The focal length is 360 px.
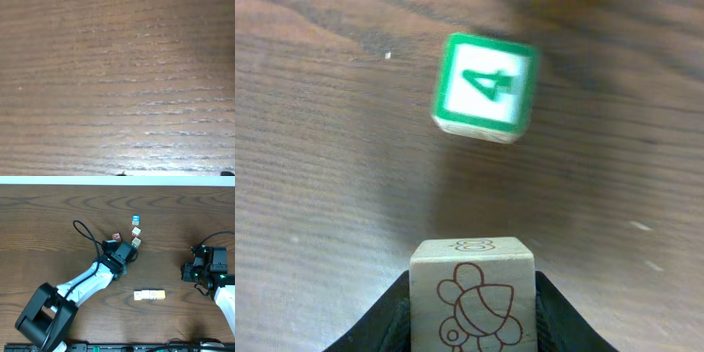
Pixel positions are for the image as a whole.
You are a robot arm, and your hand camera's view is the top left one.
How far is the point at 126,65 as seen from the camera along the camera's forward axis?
0.18 m

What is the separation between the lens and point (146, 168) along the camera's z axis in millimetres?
182

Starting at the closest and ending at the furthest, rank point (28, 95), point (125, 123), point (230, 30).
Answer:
point (230, 30) < point (125, 123) < point (28, 95)

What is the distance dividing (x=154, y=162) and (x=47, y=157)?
0.06 meters

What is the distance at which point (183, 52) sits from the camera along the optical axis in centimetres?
17.5

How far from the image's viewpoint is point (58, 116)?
20.0 cm

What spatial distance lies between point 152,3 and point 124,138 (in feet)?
0.23

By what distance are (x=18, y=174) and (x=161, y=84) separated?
9.5 cm

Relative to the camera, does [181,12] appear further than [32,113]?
No

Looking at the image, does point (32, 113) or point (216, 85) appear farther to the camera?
point (32, 113)

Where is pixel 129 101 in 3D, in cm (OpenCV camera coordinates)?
(0.7, 0.7, 18.5)

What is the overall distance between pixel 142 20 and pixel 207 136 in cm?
6.6

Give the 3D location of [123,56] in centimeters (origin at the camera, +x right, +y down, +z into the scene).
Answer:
(0.4, -1.6, 18.6)

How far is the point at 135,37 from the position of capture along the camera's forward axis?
18.4cm

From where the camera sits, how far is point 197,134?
0.17 m

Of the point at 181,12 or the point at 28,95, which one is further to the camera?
the point at 28,95

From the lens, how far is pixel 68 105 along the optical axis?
0.20 m

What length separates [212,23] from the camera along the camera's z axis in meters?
0.17

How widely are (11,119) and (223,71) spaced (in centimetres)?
11.9

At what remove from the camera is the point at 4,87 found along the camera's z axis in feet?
0.70

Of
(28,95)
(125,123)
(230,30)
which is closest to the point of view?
(230,30)

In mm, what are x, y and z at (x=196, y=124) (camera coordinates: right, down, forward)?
(39, 18, 173)

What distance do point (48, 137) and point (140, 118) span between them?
53mm
